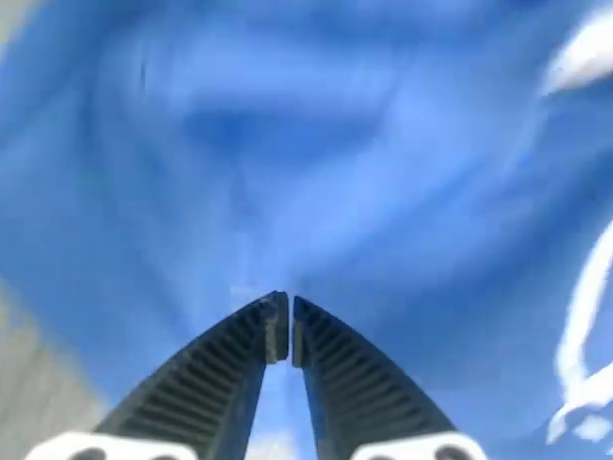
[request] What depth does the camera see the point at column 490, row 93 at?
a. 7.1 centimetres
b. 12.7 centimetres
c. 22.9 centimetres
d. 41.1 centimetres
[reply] b
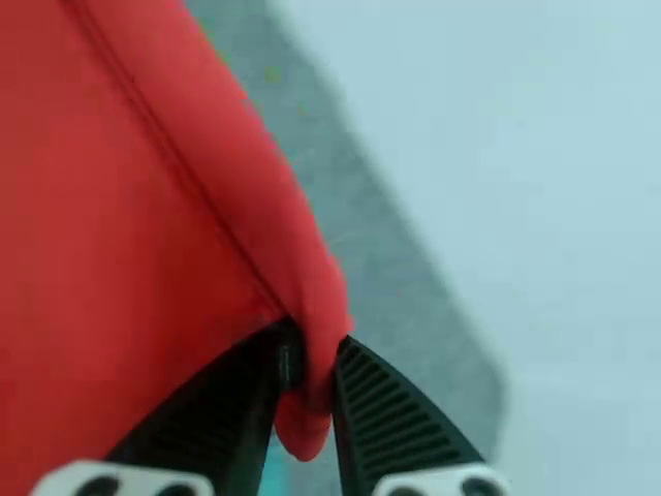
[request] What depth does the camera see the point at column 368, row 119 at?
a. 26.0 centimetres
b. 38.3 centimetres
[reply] b
